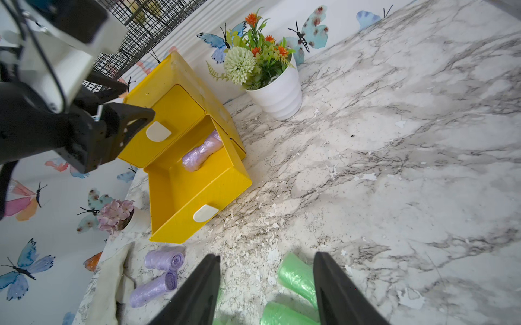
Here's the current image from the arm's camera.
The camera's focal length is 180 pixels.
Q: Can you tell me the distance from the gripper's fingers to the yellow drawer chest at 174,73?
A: It's 36.5 centimeters.
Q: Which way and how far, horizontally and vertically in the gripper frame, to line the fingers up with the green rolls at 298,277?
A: Shift 5.0 centimeters right and 16.3 centimeters down.
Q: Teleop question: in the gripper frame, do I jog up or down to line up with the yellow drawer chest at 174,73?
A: Go up.
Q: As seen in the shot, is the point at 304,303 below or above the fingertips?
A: The point at 304,303 appears below the fingertips in the shot.
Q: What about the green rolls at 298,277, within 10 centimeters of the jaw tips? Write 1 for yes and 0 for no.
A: 0
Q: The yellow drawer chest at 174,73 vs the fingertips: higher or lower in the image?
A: In the image, the yellow drawer chest at 174,73 appears higher than the fingertips.
